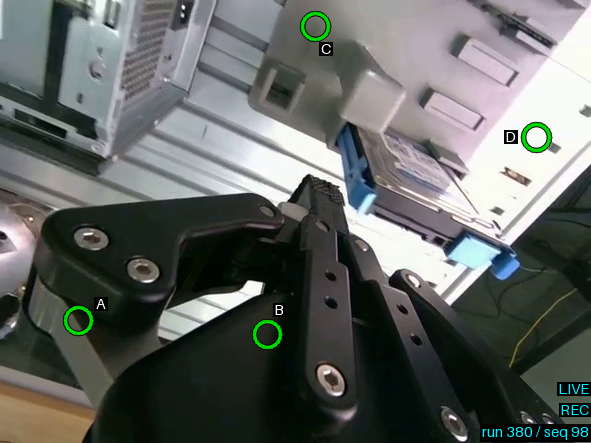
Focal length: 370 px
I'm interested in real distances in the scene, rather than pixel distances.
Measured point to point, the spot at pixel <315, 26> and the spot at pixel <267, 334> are 29.3 centimetres apart.
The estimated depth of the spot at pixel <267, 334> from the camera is 7.7 centimetres.
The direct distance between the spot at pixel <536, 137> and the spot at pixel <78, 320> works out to 40.7 centimetres.
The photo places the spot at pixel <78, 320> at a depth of 6.6 centimetres.
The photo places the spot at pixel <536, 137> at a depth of 35.1 centimetres.
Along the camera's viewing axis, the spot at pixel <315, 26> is 30.3 centimetres out.
